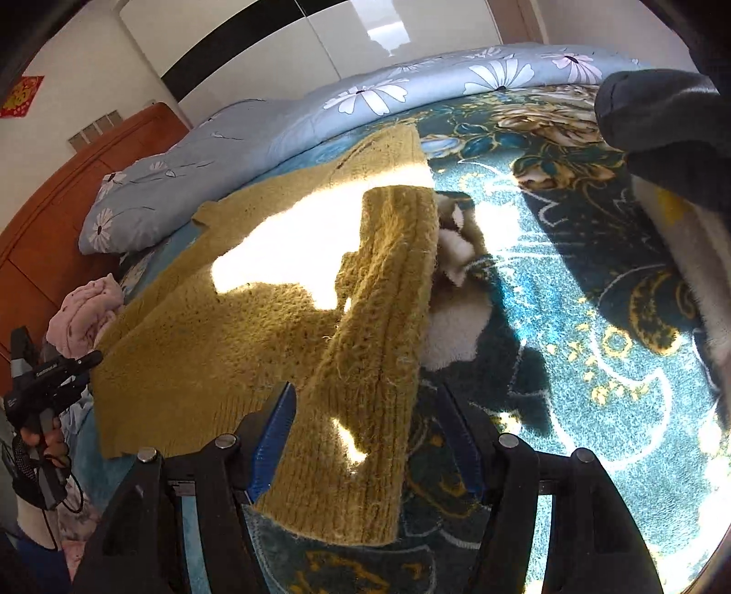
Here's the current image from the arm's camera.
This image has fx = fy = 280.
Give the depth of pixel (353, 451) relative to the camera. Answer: I'd say 11.0 centimeters.
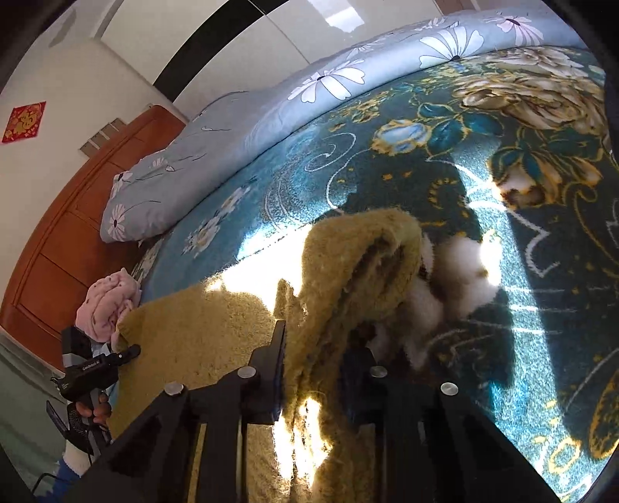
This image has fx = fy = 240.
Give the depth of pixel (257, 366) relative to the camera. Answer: I'd say 8.8 centimeters.
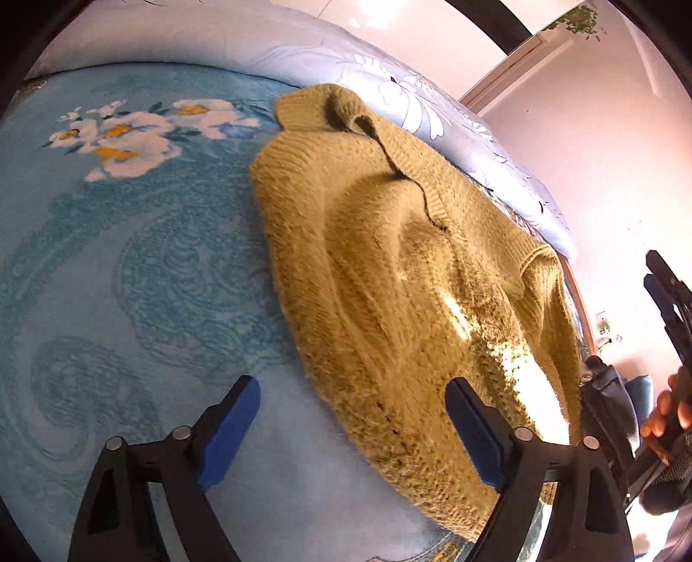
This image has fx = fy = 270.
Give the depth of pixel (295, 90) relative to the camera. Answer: I'd say 25.6 centimeters.
